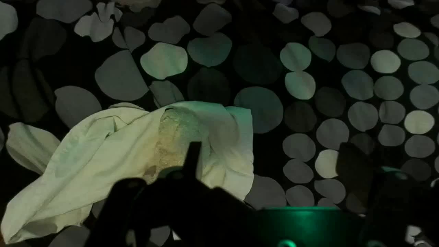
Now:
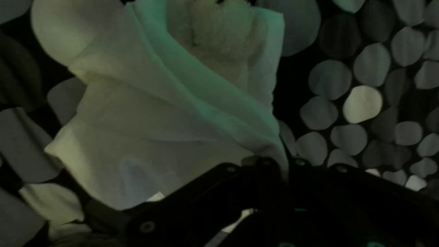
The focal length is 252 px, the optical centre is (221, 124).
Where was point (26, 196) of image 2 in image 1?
hidden
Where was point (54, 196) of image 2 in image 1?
hidden
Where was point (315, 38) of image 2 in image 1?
[281, 120]
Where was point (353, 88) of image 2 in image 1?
[320, 152]
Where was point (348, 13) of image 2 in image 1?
[303, 100]
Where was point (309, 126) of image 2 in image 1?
[293, 181]
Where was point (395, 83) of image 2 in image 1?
[359, 145]
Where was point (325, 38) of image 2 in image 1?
[289, 119]
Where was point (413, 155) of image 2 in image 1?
hidden
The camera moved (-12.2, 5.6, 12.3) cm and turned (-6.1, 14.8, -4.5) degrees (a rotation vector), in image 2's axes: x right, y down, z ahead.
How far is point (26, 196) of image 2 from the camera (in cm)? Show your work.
In image 1: hidden, so can't triangulate
Estimated depth ≈ 32.9 cm
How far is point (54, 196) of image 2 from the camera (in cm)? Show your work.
In image 1: hidden, so can't triangulate
Estimated depth ≈ 33.5 cm
